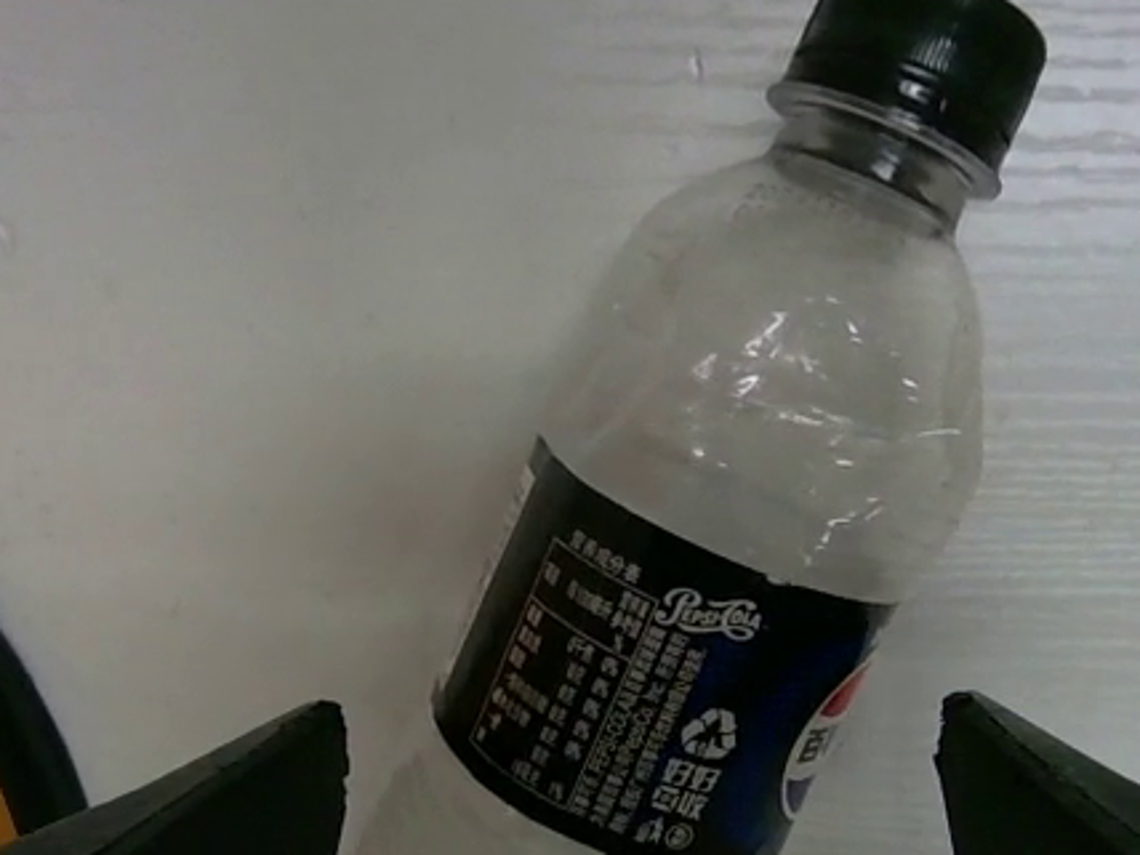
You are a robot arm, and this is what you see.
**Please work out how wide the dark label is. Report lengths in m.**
0.051

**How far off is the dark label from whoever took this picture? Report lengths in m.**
0.129

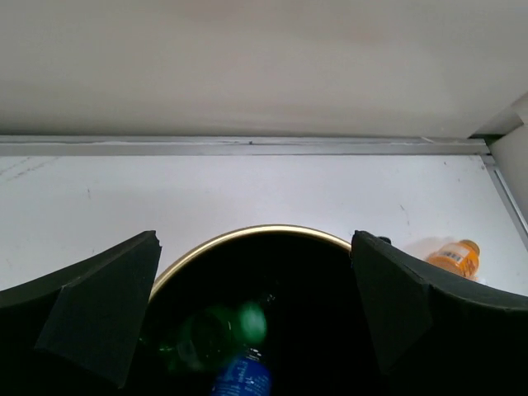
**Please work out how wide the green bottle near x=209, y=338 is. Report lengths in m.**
0.061

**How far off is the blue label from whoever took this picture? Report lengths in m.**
0.322

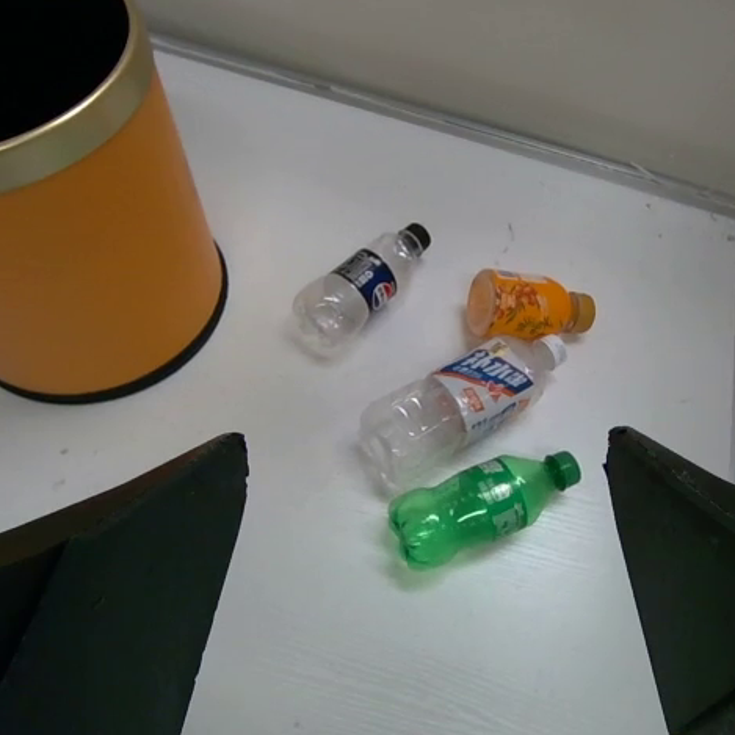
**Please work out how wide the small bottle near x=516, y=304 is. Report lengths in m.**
0.057

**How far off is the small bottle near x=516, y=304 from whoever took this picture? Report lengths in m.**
0.549

